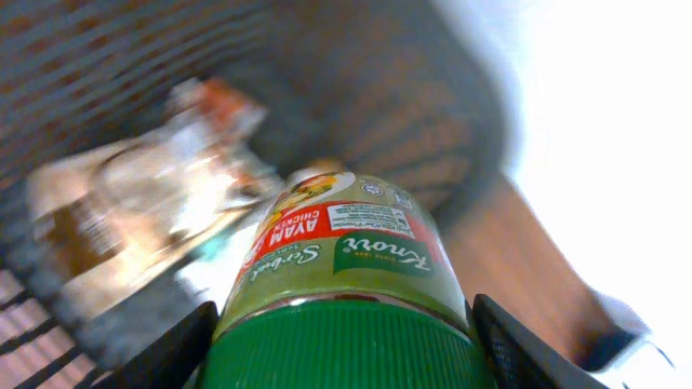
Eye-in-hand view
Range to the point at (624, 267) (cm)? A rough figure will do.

56 centimeters

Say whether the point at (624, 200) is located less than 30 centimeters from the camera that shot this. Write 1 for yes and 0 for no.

0

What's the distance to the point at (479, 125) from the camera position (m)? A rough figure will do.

0.60 meters

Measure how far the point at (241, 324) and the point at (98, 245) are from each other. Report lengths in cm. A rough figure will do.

37 centimeters

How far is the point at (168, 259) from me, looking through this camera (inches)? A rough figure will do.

14 inches

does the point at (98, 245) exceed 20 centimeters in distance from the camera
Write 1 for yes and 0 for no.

1

